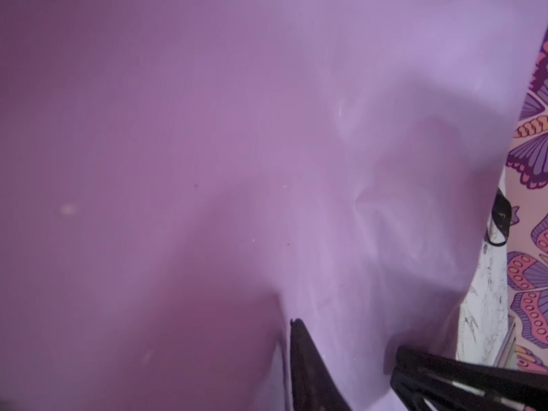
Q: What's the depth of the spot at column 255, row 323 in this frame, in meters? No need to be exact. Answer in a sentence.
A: Looking through the camera, the spot at column 255, row 323 is about 0.10 m away.
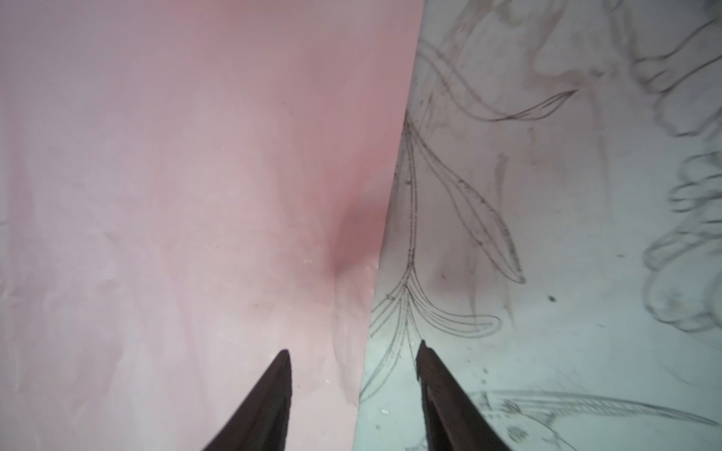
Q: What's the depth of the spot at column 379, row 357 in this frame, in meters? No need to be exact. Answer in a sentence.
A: Looking through the camera, the spot at column 379, row 357 is about 0.13 m away.
